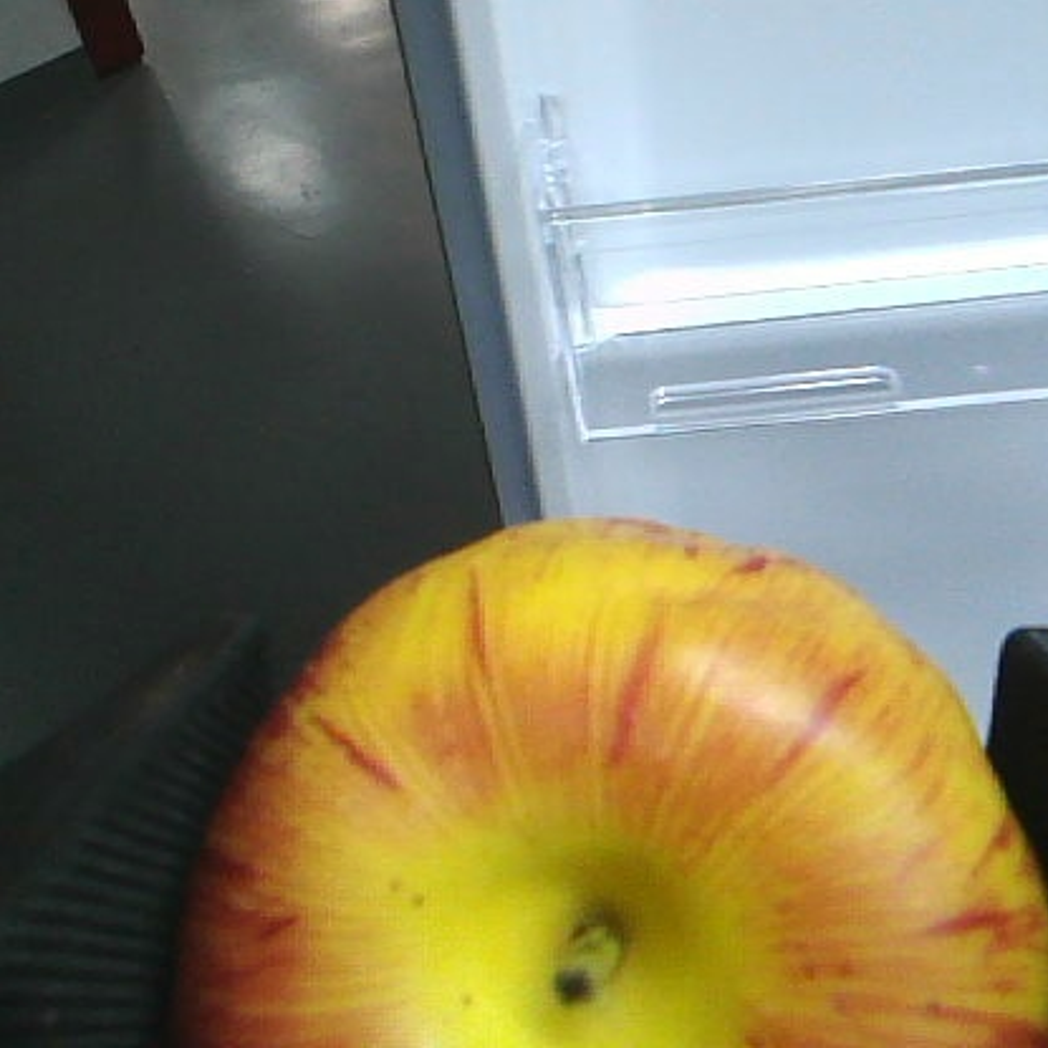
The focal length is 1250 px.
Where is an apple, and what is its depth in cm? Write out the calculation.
Pixel: (612, 784)
Edges: (233, 784), (996, 784)
Size in the image = 996 - 233 = 763 px
Physical size ≈ 5.6 cm
Depth = focal length × physical size / size in the image = 1250 × 5.6 / 763 = 9.2 cm
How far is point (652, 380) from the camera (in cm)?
42.0
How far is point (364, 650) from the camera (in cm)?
9.4
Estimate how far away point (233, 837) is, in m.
0.090
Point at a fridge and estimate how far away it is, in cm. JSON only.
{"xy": [943, 213], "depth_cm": 43.0}
